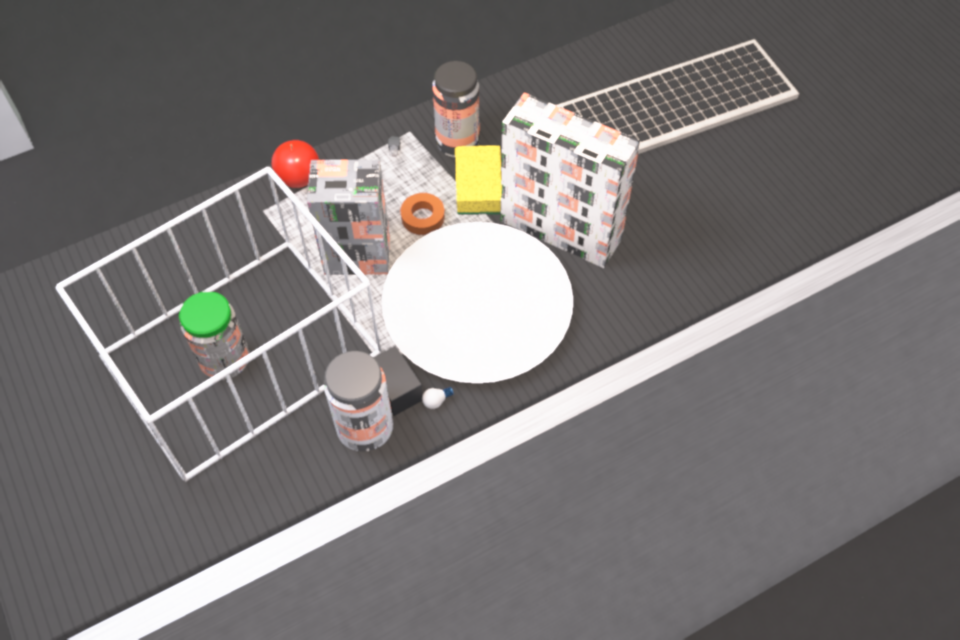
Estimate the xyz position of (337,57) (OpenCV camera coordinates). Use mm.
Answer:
(-346, -638, 2501)

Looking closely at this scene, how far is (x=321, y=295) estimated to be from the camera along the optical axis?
1420 millimetres

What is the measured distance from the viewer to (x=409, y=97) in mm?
2431

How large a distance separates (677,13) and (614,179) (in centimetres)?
56.8

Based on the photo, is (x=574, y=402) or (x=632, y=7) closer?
(x=574, y=402)

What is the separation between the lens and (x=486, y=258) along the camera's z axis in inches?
56.86

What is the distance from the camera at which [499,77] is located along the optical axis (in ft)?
5.37

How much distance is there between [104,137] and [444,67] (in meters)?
1.23

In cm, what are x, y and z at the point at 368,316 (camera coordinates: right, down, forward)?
(-15.2, -0.5, 140.1)

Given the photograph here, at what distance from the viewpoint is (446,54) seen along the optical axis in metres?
2.50

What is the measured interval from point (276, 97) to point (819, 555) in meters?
1.56

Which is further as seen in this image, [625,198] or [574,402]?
[625,198]

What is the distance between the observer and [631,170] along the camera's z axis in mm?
1322

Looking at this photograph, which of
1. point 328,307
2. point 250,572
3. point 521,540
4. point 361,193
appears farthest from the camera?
point 361,193

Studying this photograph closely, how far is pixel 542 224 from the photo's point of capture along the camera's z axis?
1436 millimetres

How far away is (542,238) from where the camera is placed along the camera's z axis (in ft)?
4.80

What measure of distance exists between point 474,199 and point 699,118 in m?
0.38
